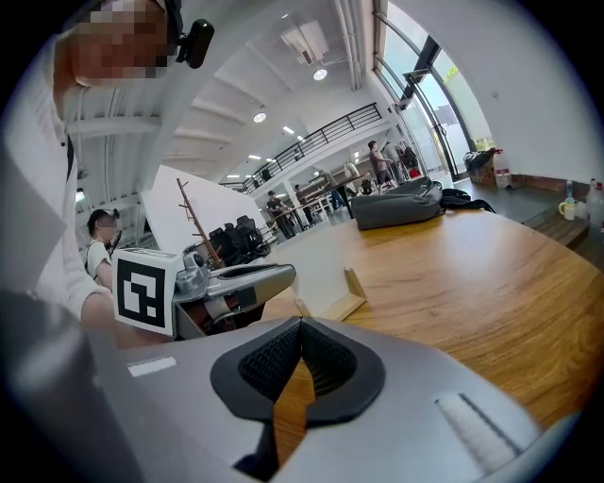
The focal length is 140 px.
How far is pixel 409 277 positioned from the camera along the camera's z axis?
0.205 metres

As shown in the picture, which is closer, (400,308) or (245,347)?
(245,347)

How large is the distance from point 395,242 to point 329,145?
241.74 inches

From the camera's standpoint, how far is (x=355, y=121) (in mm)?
4320

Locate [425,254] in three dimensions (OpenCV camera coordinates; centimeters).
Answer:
(24.4, 1.5, 23.2)

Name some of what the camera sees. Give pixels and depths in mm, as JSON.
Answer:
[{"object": "low light-wood holder", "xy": [355, 289], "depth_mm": 215}, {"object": "thin pale card", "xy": [321, 276], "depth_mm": 196}]

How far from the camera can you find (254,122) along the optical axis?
14.389 ft

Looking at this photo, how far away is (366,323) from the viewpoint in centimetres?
17.3

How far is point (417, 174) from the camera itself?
3.334 meters

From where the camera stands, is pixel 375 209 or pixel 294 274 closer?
pixel 294 274

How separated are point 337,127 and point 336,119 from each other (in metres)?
0.348

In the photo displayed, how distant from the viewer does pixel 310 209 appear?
4.898 metres

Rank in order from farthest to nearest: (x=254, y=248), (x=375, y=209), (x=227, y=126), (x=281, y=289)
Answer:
1. (x=227, y=126)
2. (x=254, y=248)
3. (x=375, y=209)
4. (x=281, y=289)

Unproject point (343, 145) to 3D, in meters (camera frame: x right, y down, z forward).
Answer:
(1.657, -3.960, 4.818)

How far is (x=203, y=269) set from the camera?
151mm

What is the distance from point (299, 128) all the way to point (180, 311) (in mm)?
7069

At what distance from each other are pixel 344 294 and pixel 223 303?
176 mm

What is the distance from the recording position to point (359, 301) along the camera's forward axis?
206 millimetres
